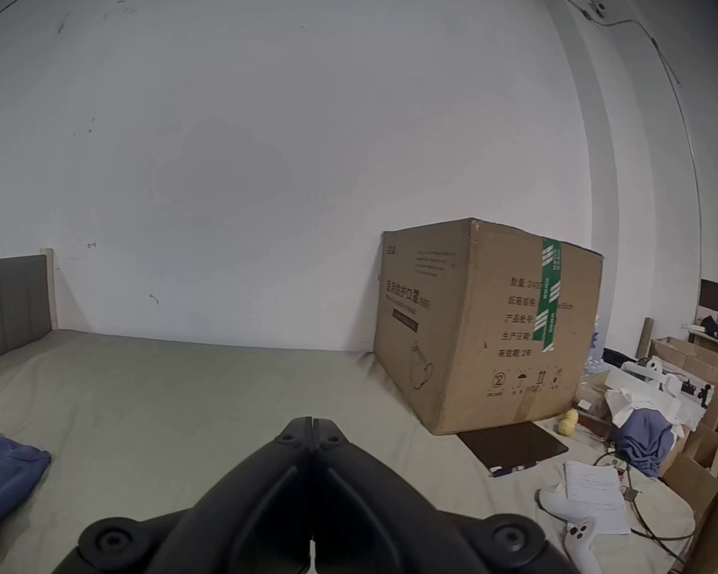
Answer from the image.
Is point (119, 129) further away from the camera than point (538, 271)? True or false? -> True
the depth at point (85, 241), in millimeters? Tell me briefly. -> From the viewpoint of this photo, point (85, 241) is 841 mm away.
I'm trying to tell which is farther from the camera, point (288, 208) or point (491, 228). Tell me briefly. -> Between point (288, 208) and point (491, 228), the greater distance from the camera belongs to point (288, 208).
